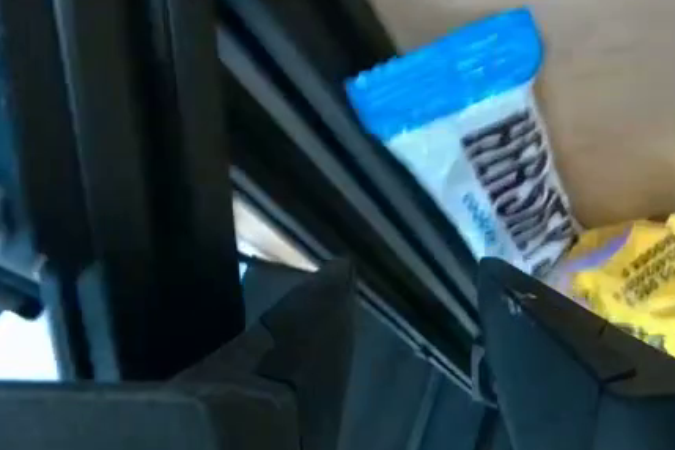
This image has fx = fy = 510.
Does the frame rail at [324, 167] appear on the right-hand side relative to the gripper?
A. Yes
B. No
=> B
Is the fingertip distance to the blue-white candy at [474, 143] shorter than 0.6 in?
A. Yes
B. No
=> B
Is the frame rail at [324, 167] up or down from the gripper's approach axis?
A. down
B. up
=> B
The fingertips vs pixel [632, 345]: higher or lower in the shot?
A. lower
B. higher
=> B
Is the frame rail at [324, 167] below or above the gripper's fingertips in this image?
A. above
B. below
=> A
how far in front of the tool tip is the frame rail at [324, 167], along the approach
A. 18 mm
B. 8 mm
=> A
